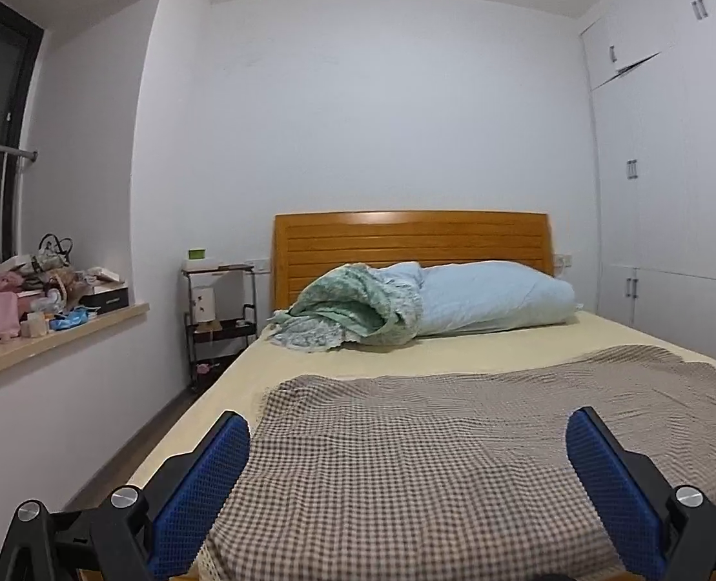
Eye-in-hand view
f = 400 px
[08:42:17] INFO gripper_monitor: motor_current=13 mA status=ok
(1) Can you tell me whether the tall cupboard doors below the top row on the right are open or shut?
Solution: The tall cupboard doors are shut.
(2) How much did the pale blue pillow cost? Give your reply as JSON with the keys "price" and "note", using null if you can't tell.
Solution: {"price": null, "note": "I can't tell the price from a photo."}
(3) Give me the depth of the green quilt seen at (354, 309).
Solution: 5.0 ft
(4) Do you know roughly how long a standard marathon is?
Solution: About 42.2 kilometres
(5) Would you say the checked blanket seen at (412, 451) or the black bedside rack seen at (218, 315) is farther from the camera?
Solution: the black bedside rack
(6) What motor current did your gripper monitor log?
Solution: The logged motor current was 13 mA.
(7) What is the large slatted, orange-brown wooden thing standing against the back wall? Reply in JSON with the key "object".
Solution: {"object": "headboard"}
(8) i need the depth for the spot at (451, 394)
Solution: 3.3 ft
